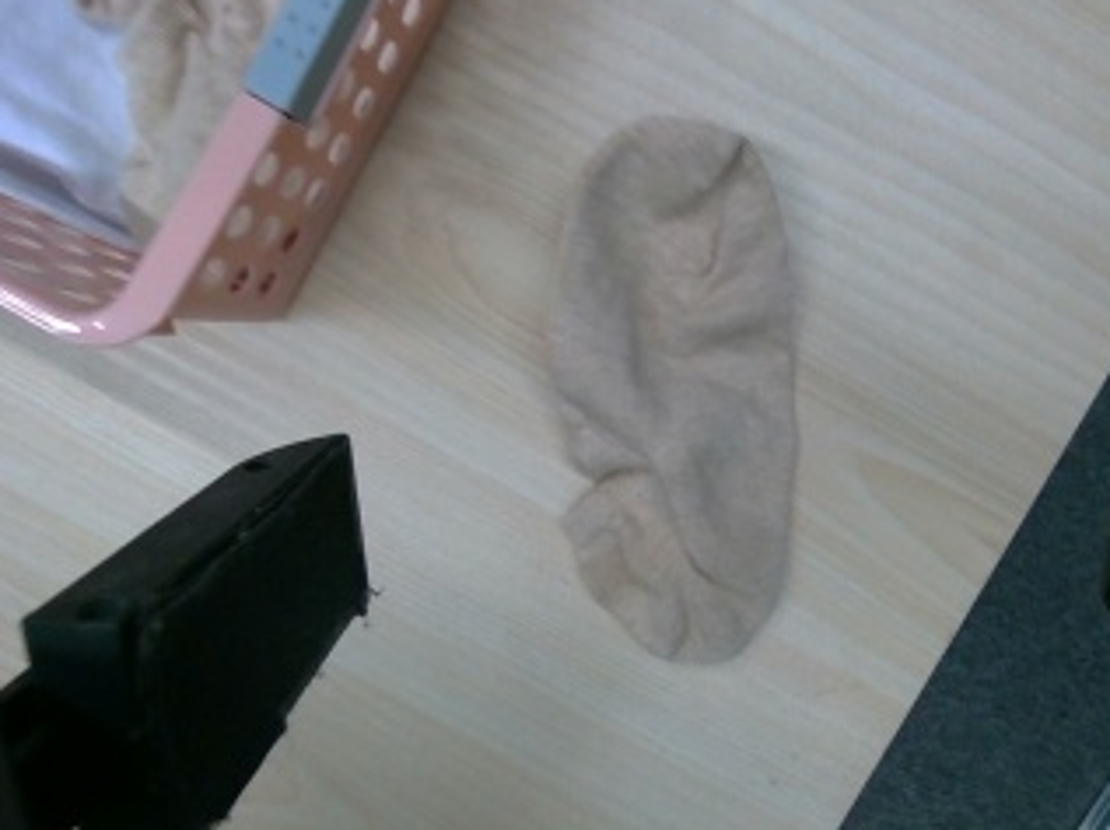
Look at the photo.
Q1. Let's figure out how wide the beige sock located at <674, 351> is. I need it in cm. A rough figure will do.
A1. The beige sock located at <674, 351>: about 8 cm.

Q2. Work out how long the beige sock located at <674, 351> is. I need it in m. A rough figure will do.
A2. Maybe 0.17 m.

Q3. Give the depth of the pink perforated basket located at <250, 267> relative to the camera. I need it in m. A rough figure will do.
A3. Estimated at 0.21 m.

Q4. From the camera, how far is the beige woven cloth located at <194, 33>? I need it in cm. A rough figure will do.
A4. That's 22 cm.

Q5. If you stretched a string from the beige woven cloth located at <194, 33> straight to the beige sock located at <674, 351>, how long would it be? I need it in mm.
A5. The distance is about 167 mm.

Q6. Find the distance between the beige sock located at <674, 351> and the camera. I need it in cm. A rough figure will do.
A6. 25 cm from the camera.

